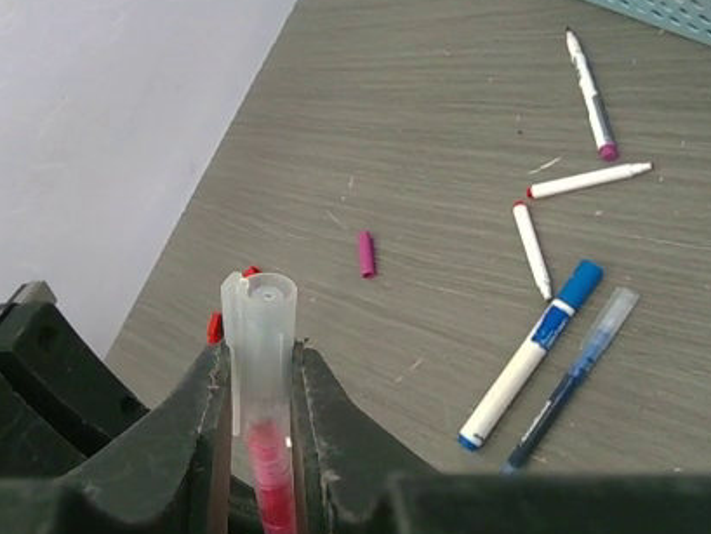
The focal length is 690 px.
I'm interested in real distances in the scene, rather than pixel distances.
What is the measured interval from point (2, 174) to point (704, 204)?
65.3cm

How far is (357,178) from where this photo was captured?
2.099 feet

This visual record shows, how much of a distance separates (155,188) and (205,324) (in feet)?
0.786

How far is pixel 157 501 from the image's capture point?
0.214 ft

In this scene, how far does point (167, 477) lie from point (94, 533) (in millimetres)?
35

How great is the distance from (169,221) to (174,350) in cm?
22.3

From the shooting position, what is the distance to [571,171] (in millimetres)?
509

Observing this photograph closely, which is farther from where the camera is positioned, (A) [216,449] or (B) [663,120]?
(B) [663,120]

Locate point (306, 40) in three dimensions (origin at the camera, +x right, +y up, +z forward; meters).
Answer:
(-0.058, 0.263, 0.796)

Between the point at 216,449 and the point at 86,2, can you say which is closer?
the point at 216,449

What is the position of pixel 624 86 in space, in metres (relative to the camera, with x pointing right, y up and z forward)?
(0.190, 0.129, 0.514)

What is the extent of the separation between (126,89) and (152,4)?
4.10 inches

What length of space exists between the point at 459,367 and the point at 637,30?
0.280 m

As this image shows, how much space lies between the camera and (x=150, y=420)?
3.78 inches

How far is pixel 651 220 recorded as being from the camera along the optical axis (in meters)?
0.459

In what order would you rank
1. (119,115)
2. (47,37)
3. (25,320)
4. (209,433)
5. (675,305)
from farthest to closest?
(119,115), (47,37), (675,305), (25,320), (209,433)

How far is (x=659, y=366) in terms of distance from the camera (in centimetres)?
41.6

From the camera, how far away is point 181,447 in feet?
0.281

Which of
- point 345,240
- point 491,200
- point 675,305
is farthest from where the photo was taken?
point 345,240

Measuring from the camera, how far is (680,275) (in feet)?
1.419

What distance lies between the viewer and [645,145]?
48.3 cm

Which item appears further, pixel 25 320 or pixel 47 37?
pixel 47 37

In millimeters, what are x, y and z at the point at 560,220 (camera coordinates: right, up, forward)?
(141, 32, 496)
